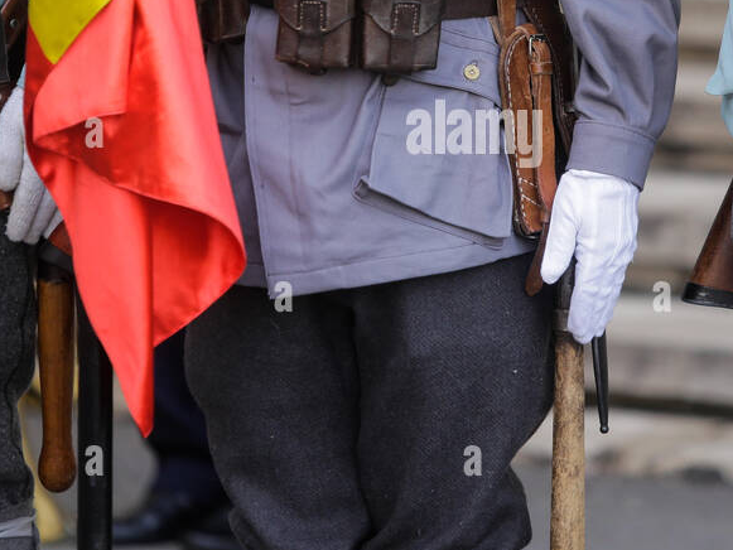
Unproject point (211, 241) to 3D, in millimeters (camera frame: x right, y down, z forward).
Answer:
(-181, -39, 4866)

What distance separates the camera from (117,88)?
15.8 feet

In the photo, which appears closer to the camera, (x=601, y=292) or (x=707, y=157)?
(x=601, y=292)

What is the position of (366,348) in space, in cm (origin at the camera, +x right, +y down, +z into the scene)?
(0, 9, 502)

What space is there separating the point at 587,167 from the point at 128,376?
60 cm

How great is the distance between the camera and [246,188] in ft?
16.5

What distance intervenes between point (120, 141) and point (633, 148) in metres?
0.61

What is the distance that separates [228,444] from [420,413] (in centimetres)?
33

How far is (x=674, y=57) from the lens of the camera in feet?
16.7

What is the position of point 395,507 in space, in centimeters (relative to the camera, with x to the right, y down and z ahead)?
(4, 28, 506)

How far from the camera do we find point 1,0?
528 centimetres

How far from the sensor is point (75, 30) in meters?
4.89

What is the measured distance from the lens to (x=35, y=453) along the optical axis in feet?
33.3

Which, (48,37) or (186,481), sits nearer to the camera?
(48,37)

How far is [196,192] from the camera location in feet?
15.6

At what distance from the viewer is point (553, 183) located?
16.6 ft

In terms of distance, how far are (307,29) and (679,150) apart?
19.2 feet

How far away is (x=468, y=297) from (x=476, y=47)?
0.30 m

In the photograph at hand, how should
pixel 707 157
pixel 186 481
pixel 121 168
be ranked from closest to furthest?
1. pixel 121 168
2. pixel 186 481
3. pixel 707 157

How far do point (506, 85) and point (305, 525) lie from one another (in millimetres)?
619

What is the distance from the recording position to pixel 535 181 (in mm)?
4995

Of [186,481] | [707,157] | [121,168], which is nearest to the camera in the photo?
[121,168]
